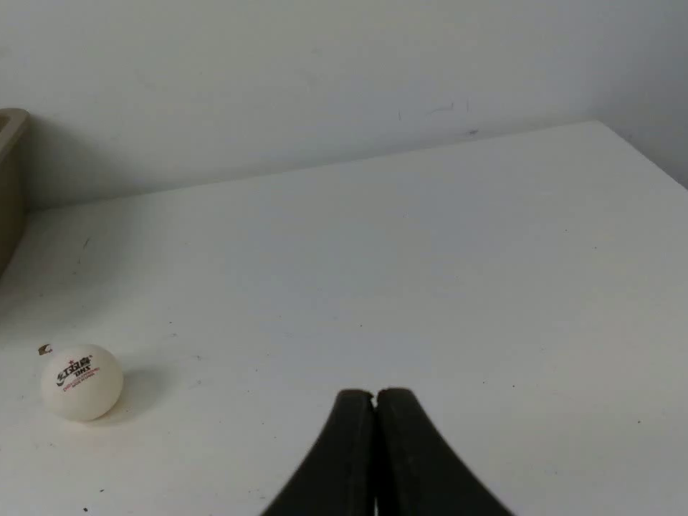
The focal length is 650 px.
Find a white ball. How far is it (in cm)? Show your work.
Position in the image: (83, 373)
Edge pixels: (82, 345), (82, 421)
Size in pixels = 421 − 345 = 76 px
Actual size ≈ 3.8 cm
Depth = focal length × actual size / size in pixels = 650 × 3.8 / 76 = 32.5 cm
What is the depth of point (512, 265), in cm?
42.1
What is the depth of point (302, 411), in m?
0.335
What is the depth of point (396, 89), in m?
0.545
